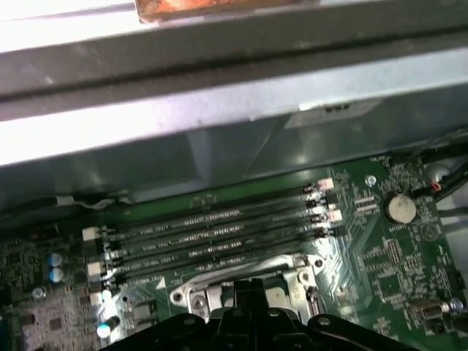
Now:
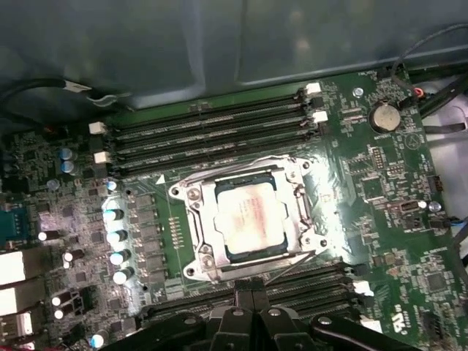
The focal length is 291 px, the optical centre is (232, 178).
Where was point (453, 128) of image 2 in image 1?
[466, 210]
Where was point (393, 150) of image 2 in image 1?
[410, 242]
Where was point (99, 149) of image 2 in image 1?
[92, 258]
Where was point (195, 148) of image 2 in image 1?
[199, 248]
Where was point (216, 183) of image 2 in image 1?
[223, 288]
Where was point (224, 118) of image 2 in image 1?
[230, 212]
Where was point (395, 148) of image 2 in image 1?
[412, 239]
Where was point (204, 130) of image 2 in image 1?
[208, 227]
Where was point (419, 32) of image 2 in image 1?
[437, 131]
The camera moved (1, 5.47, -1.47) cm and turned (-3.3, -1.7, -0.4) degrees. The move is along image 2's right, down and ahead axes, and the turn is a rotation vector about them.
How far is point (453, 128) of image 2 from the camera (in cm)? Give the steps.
In image 1: (466, 210)
Lens distortion: small
Without the rotation = (466, 210) rotated by (3.3, 1.7, 0.4) degrees = (479, 195)
Parallax in y = 195 - 128 = 67 px
Pixels from centre = 195 - 178 = 17 px
Depth = (focal length × move down - pixels from centre × move ahead) / parallax = (291 × 5.47 - 17 × (-1.47)) / 67 = (1591.77 - (-24.99)) / 67 = 1616.76 / 67 = 24.1 cm
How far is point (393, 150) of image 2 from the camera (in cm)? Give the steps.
In image 1: (410, 242)
Lens distortion: small
Without the rotation = (410, 242) rotated by (3.3, 1.7, 0.4) degrees = (420, 227)
Parallax in y = 227 - 150 = 77 px
Pixels from centre = 227 - 178 = 49 px
Depth = (focal length × move down - pixels from centre × move ahead) / parallax = (291 × 5.47 - 49 × (-1.47)) / 77 = (1591.77 - (-72.03)) / 77 = 1663.8 / 77 = 21.6 cm
